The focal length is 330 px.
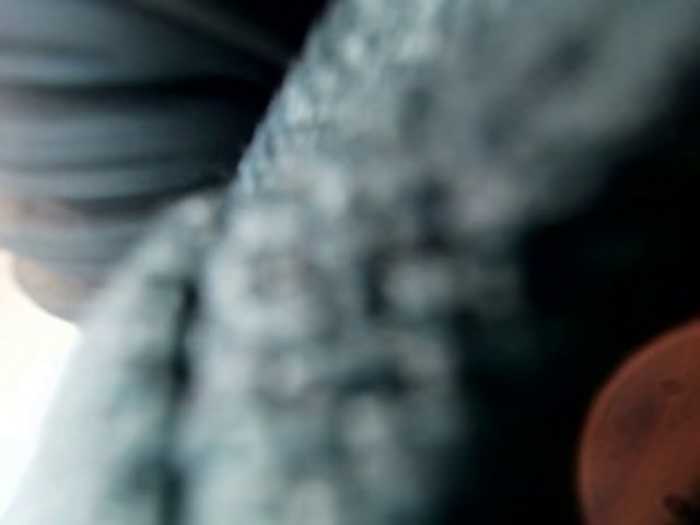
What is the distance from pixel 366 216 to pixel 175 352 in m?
0.068

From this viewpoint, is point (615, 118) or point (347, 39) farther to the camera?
point (347, 39)

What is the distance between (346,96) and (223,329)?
0.062m

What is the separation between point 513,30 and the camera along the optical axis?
64 millimetres

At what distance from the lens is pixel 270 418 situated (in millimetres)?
67

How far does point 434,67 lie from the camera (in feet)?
0.225

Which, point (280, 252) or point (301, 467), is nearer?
point (301, 467)

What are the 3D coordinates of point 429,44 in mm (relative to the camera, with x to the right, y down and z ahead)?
(18, -48, 69)

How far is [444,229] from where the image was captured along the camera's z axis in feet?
0.231

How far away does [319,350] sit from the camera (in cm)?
7.1

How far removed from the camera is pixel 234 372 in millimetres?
74

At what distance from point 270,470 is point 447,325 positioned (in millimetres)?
43

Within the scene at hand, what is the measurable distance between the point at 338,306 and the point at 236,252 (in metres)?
0.031

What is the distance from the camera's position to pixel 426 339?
0.214 feet

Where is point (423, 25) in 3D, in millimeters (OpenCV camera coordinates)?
(17, -52, 69)

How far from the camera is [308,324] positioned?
0.073m

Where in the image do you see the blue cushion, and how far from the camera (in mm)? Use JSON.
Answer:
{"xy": [361, 273], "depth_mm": 75}
